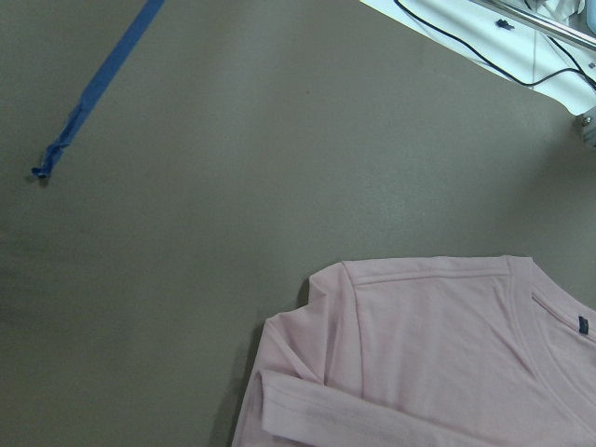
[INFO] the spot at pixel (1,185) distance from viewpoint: 22.6 cm.
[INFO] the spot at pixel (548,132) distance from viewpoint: 38.6 cm.
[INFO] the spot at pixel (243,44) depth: 31.2 cm.
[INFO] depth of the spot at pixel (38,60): 25.8 cm.
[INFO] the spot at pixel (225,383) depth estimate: 22.7 cm.
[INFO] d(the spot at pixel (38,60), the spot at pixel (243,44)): 13.2 cm.
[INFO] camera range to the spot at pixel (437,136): 34.1 cm.
